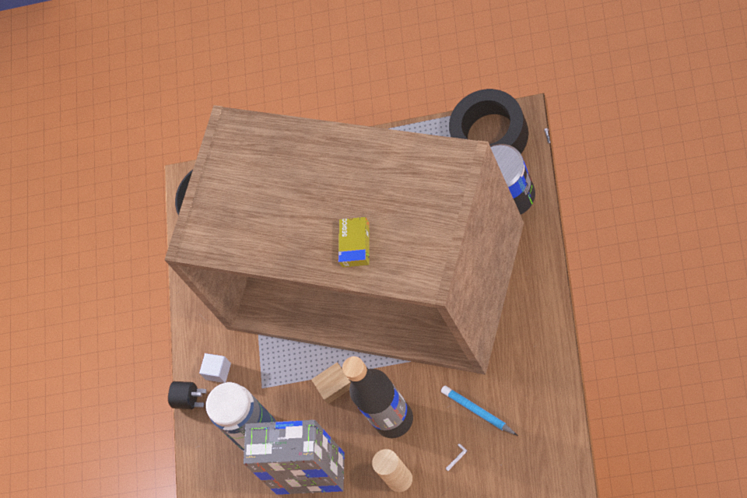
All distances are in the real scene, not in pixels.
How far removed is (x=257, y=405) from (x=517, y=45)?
1.389 m

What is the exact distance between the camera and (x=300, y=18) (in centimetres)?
401.1

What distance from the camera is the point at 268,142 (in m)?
2.677

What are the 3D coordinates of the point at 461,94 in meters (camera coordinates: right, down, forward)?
(0.179, -0.315, 3.841)

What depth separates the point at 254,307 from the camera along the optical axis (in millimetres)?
2881

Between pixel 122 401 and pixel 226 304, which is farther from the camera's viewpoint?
pixel 122 401

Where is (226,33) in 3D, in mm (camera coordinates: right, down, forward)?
(-317, -462, 4043)

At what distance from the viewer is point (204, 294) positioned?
2.757m

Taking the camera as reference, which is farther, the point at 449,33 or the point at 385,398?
the point at 449,33

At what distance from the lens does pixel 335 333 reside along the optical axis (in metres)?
2.830

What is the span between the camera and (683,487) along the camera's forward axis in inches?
134.26

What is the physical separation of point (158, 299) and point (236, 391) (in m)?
1.173

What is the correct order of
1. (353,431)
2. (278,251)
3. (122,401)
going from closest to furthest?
(278,251), (353,431), (122,401)

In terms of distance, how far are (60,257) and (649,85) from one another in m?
1.263

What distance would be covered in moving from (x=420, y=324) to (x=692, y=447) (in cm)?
85.2

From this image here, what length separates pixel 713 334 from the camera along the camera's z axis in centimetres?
350.9

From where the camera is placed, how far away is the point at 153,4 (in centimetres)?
412.1
